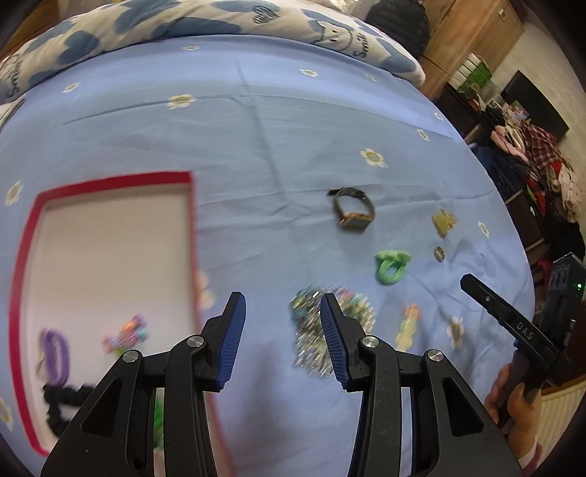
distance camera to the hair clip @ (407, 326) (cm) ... 21
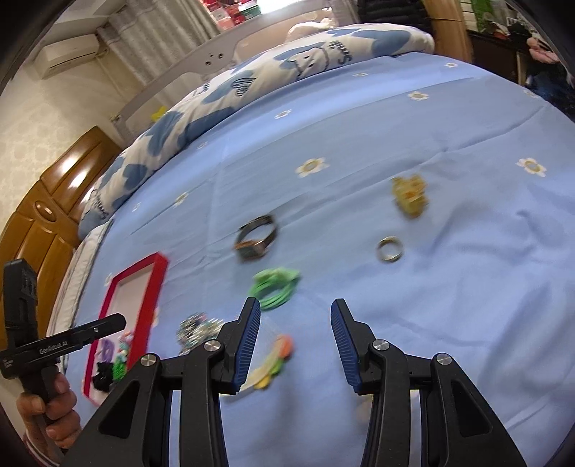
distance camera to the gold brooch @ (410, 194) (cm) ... 19
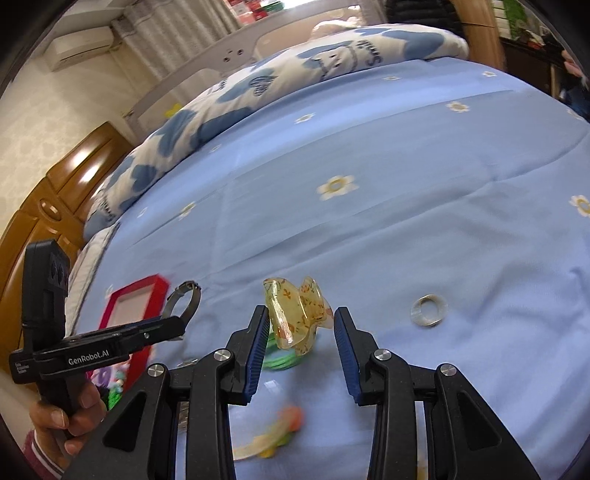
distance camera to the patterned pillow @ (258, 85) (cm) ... 62
